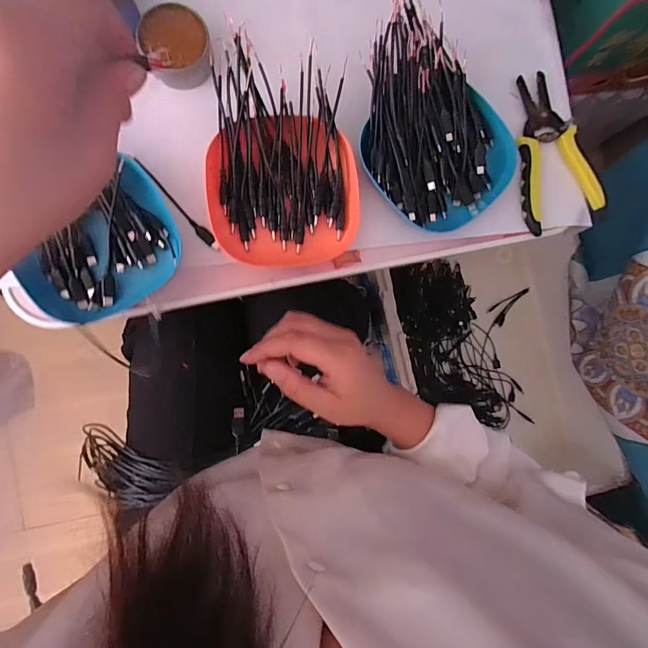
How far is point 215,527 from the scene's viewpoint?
0.240 m

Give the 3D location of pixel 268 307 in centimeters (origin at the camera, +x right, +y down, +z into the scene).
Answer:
(-10.3, -3.1, 72.0)

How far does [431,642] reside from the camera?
0.576 ft

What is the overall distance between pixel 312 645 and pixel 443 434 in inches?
8.01

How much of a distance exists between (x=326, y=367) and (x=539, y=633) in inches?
7.38

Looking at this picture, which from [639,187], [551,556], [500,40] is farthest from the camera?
[639,187]

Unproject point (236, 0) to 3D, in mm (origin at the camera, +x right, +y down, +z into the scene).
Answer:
(-88, -326, 390)

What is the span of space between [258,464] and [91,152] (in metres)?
0.243

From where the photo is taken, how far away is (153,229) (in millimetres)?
361

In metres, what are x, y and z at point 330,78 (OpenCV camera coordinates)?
(0.006, -0.224, 0.353)

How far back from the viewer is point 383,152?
1.206 feet

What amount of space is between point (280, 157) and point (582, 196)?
324 mm

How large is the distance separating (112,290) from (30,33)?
25.2 centimetres

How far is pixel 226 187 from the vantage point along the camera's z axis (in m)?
0.364

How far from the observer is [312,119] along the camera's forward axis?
1.179ft

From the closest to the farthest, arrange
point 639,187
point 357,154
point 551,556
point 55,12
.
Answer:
1. point 55,12
2. point 551,556
3. point 357,154
4. point 639,187

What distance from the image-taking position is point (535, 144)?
0.403 m

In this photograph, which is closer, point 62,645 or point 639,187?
point 62,645

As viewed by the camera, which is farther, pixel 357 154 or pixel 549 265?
pixel 549 265

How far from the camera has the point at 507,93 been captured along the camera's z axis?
1.359 feet

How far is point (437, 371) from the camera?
2.842 ft

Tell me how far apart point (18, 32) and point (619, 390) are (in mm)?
871

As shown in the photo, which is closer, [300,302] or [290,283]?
[290,283]
